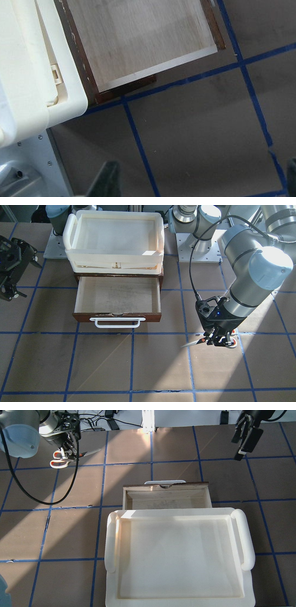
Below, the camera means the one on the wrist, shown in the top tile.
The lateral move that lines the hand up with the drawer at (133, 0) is 7.9 centimetres to the left.
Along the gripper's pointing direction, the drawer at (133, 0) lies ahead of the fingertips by 23.0 centimetres.
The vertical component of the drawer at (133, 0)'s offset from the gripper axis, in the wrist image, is 12.6 centimetres up.
